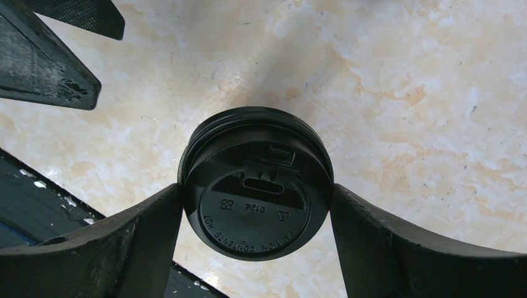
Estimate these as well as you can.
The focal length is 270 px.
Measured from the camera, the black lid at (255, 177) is 0.129 m away.
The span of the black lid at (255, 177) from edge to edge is 0.078 m.
